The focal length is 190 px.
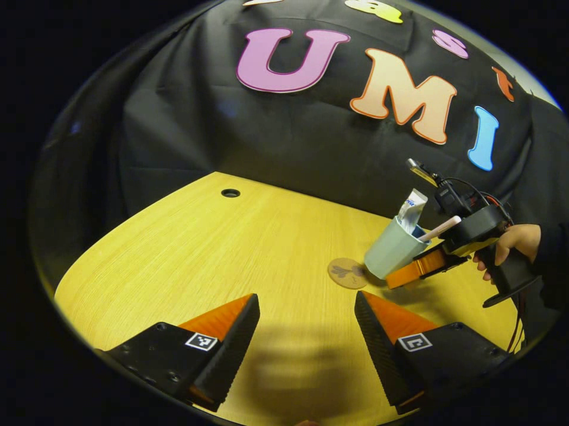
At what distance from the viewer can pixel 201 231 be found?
0.338 meters

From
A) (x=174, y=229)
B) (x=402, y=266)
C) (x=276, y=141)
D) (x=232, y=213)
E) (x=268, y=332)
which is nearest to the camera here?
(x=268, y=332)

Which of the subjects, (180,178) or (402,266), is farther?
(180,178)

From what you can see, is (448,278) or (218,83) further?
(218,83)

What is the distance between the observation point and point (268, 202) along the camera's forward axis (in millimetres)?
514

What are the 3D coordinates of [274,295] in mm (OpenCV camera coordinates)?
(-18, 137, 254)

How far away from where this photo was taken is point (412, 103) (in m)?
0.386

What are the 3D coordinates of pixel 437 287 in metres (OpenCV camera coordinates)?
(0.366, 0.209, 0.317)

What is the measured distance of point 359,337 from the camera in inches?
7.92

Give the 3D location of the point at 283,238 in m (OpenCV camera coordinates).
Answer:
(-0.004, 0.059, 0.388)

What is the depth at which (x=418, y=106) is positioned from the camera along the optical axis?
38.5 cm

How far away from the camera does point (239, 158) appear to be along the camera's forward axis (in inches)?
22.80

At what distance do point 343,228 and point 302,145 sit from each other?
0.981 ft

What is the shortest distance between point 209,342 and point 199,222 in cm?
32.5

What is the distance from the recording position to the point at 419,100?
0.372 m

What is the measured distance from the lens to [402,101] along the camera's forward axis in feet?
1.281

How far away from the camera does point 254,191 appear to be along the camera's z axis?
55.5 centimetres

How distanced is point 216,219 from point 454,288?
0.633m

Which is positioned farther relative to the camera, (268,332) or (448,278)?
(448,278)

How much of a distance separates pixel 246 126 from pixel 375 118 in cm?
38.3

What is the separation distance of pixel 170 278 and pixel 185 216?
177 mm

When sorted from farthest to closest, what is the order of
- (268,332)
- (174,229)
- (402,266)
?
(174,229)
(402,266)
(268,332)

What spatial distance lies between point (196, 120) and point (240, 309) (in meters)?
0.618
